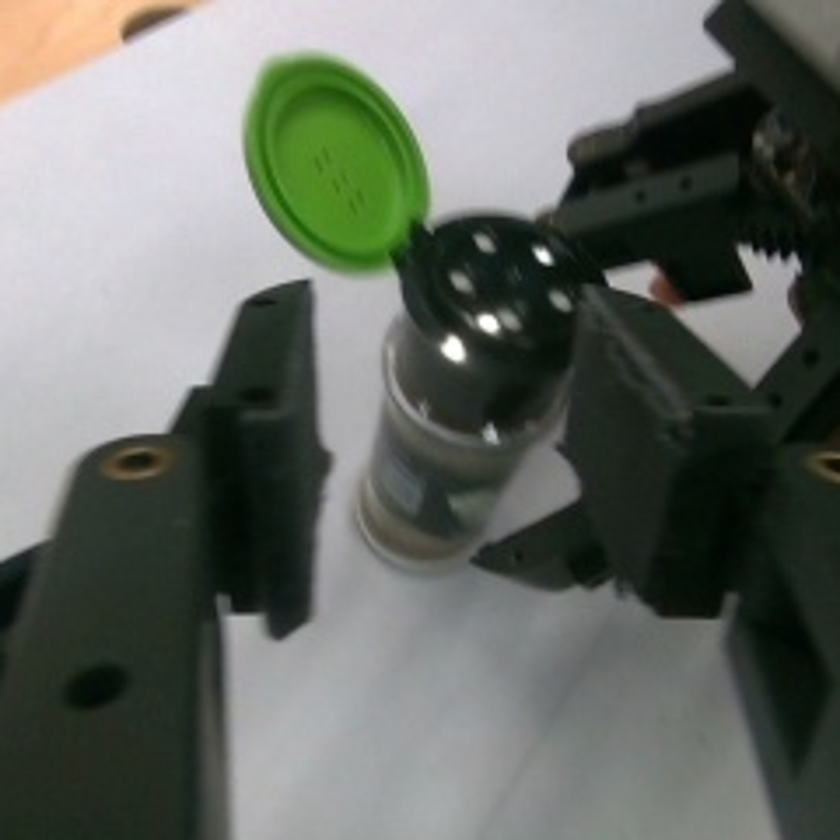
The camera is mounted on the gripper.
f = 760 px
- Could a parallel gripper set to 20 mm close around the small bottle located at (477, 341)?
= Nope
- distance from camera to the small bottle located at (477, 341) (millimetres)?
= 135
